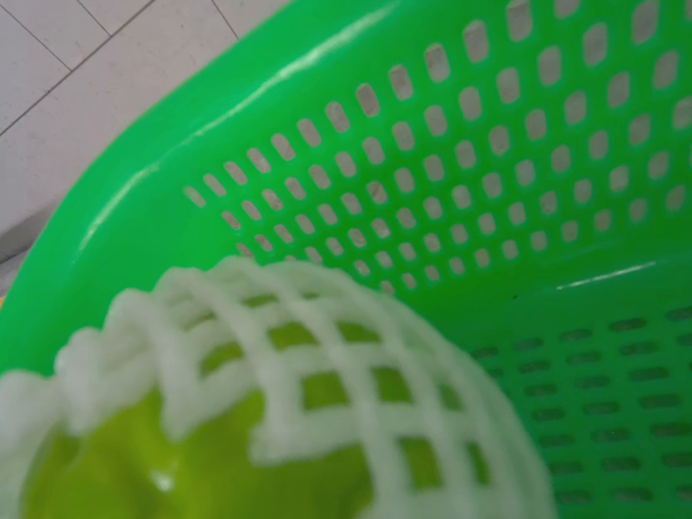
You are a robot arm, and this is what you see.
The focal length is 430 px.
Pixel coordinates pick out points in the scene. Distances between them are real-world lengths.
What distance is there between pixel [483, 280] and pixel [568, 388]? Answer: 3.6 cm.
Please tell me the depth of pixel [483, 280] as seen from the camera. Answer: 14.6 cm.
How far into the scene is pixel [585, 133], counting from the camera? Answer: 11.3 cm.
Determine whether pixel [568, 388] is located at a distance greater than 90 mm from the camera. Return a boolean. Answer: True
